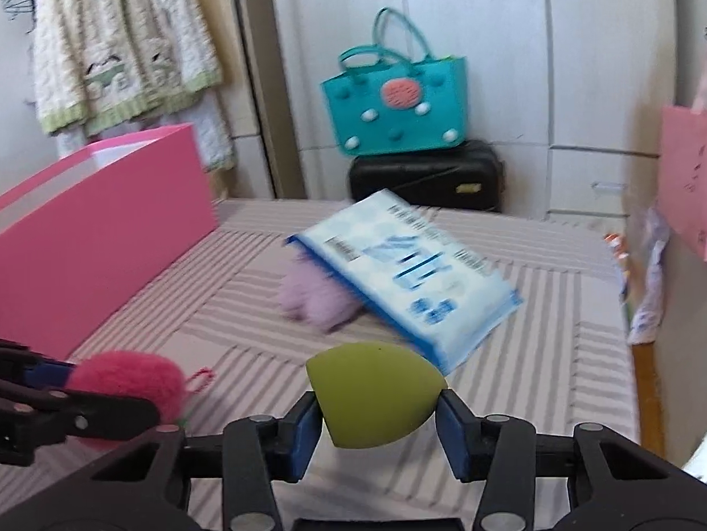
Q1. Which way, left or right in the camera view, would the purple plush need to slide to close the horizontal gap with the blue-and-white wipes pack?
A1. Right.

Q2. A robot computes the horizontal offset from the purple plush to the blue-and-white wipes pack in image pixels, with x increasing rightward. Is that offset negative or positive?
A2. Positive.

